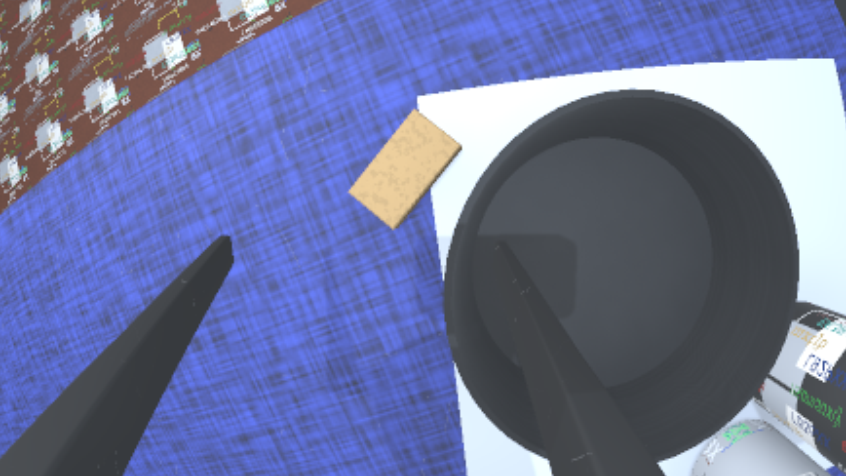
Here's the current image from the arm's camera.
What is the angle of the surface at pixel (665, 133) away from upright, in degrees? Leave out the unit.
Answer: 8
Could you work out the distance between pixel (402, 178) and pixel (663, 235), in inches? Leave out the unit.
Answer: 5.3
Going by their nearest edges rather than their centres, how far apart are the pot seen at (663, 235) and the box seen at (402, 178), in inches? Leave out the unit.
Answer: 0.8
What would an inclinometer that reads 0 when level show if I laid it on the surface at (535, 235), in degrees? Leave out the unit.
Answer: 0
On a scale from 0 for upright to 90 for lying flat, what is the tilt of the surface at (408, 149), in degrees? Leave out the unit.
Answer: 90
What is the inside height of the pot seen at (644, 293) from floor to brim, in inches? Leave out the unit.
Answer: 2.5
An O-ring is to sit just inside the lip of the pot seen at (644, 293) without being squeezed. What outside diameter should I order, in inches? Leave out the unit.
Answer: 5.7
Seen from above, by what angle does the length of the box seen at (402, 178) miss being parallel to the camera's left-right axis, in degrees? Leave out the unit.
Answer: 51
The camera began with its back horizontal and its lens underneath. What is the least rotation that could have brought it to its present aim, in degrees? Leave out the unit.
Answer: 8
